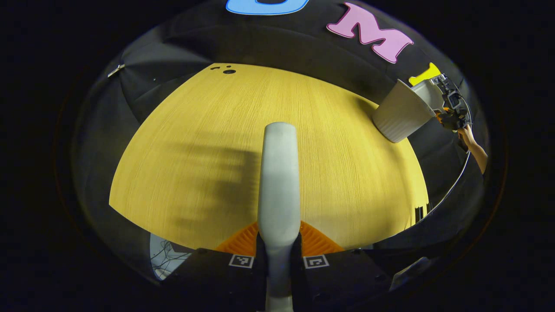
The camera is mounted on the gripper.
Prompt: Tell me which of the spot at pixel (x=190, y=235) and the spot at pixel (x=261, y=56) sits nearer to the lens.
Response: spot at pixel (x=190, y=235)

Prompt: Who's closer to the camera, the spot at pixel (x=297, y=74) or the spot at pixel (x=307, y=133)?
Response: spot at pixel (x=307, y=133)

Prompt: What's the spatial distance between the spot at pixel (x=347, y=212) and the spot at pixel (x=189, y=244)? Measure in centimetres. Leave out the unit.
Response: 30.4

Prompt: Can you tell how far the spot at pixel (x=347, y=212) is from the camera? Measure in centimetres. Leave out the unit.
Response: 23.9

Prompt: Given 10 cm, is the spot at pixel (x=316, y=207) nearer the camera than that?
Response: no

